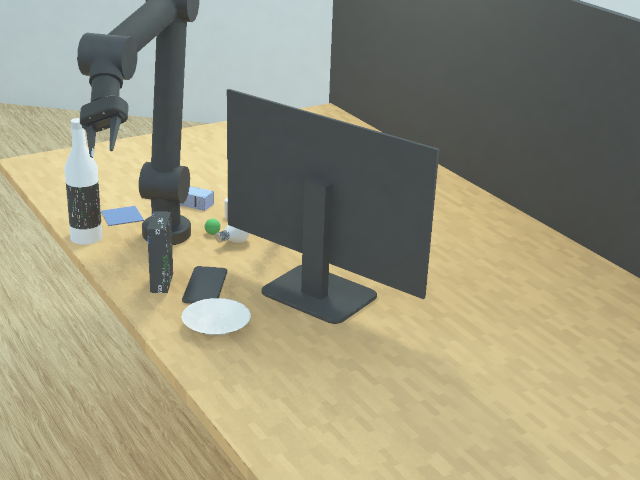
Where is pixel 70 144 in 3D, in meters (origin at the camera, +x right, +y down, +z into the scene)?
(-1.254, -0.480, 5.059)

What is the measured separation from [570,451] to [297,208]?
77.5 centimetres

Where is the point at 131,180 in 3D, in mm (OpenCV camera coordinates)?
(-518, -163, 2764)

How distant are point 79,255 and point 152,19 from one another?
580 millimetres

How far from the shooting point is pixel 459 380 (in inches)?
77.24

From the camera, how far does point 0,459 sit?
9.498 feet

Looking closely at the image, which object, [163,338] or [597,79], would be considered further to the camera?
[597,79]

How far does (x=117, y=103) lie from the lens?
2027 mm

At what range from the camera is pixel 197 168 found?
112.37 inches

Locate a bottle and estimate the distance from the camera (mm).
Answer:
(82, 190), 2354 mm

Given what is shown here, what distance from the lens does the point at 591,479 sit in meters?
1.713

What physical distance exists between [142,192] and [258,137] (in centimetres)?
37.0

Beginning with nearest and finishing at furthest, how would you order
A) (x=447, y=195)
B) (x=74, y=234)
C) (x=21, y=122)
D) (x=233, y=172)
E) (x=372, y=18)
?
(x=233, y=172) < (x=74, y=234) < (x=447, y=195) < (x=372, y=18) < (x=21, y=122)

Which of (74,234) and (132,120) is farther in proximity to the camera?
(132,120)

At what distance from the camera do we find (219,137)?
3.075m

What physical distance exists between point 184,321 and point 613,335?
2.963 feet

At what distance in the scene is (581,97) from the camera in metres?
2.399

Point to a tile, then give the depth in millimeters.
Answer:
(122, 215), 2558 millimeters

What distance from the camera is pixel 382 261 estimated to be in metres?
2.090
